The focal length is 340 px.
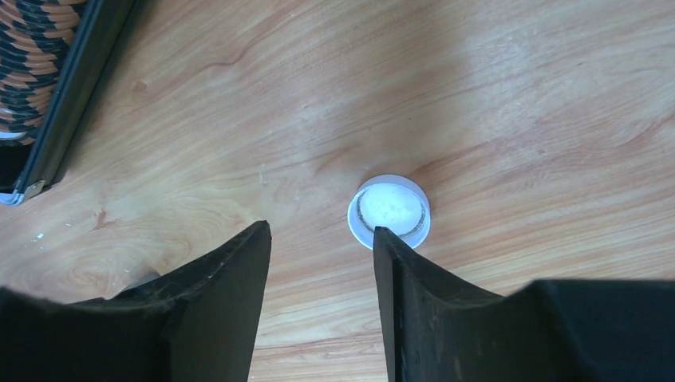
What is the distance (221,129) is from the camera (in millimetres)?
181

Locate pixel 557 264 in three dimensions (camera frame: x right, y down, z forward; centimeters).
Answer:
(10.7, 3.6, 16.7)

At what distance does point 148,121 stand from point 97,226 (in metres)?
0.105

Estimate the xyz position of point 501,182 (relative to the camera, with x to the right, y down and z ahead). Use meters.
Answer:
(0.075, -0.004, 0.156)

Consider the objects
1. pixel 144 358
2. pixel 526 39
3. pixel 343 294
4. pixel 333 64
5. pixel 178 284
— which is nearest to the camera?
pixel 144 358

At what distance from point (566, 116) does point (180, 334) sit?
15.4 centimetres

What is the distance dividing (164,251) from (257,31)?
0.164 meters

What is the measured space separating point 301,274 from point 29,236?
233mm

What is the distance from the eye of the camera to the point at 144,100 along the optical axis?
0.608 ft

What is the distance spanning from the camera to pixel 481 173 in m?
0.157

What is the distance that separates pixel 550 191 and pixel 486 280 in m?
0.057

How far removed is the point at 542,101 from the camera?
138 mm

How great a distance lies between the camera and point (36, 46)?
144 mm

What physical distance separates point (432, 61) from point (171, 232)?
0.190m

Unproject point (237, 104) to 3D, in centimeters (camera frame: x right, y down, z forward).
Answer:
(-5.1, -4.4, 17.2)

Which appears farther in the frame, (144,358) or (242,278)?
(242,278)

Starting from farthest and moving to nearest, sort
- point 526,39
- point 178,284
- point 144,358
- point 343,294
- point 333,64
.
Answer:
point 343,294 → point 333,64 → point 526,39 → point 178,284 → point 144,358

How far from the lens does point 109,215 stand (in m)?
0.234

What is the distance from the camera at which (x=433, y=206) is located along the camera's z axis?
17.0 cm

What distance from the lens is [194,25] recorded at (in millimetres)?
160

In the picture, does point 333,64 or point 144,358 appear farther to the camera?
point 333,64

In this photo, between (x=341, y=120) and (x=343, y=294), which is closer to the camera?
(x=341, y=120)

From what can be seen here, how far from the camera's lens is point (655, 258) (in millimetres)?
154
